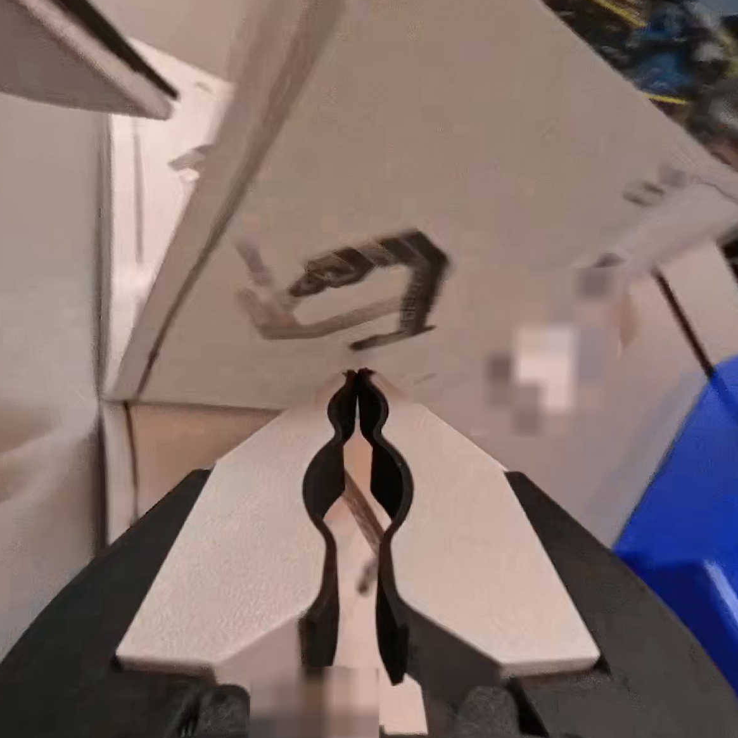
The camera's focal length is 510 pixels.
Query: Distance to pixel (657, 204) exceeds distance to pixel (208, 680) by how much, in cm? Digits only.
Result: 7.2
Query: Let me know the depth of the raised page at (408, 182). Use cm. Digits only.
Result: 10.5
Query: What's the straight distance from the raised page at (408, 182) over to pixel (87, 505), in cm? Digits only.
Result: 11.5
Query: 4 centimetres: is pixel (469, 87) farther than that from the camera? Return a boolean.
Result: True
